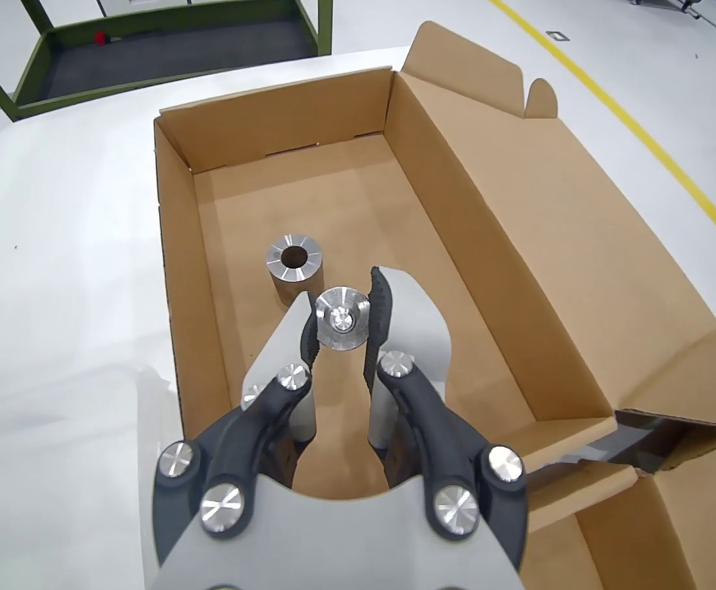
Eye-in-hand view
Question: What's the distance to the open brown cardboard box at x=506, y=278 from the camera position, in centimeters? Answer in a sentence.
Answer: From the lens, the open brown cardboard box at x=506, y=278 is about 21.2 cm away.

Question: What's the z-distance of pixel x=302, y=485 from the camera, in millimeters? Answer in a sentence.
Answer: Pixel x=302, y=485 lies at roughly 196 mm from the camera.

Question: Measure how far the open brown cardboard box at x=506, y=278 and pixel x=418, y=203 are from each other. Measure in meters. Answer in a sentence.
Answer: The actual distance between the open brown cardboard box at x=506, y=278 and pixel x=418, y=203 is close to 0.120 m.

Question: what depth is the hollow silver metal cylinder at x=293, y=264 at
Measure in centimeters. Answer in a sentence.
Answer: The estimated depth of the hollow silver metal cylinder at x=293, y=264 from the camera is 22.2 cm.

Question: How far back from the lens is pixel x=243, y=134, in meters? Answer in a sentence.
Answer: Along the camera's viewing axis, pixel x=243, y=134 is 0.283 m out.

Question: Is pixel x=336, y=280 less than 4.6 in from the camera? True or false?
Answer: False

